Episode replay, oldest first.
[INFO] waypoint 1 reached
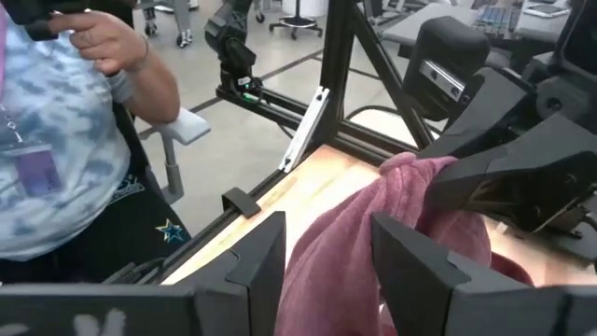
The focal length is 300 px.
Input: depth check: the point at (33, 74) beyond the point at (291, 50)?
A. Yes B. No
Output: B.
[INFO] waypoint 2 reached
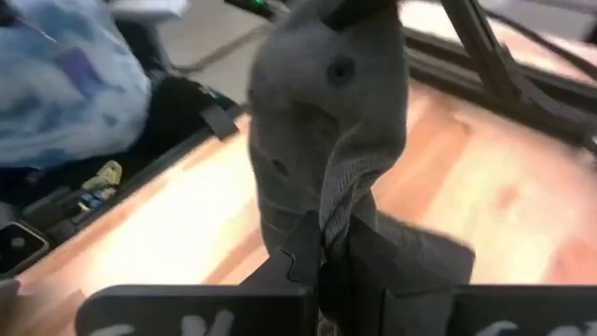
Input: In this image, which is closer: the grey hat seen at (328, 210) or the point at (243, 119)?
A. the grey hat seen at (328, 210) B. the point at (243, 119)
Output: A.
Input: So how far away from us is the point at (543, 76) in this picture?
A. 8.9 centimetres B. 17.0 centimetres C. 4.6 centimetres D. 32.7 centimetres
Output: D.
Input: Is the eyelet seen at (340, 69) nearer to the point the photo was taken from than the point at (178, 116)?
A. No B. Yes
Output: B.
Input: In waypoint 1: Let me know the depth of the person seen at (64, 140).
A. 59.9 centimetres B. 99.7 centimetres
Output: A.
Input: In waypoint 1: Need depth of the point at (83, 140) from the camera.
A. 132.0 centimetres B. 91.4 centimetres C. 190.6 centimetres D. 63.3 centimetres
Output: D.
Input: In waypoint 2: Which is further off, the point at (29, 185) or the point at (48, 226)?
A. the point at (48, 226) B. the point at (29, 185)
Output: B.
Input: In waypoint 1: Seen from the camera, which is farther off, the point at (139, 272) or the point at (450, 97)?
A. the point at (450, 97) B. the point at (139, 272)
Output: B.
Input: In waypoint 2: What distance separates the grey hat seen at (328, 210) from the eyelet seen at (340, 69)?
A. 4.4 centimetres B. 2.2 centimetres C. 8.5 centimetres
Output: A.
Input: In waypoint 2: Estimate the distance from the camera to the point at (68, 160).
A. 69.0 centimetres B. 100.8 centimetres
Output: A.
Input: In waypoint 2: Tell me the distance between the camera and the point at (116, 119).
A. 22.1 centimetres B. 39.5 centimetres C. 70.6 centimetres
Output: C.
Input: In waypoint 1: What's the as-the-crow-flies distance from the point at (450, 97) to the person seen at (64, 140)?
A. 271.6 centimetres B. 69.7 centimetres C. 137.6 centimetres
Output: B.
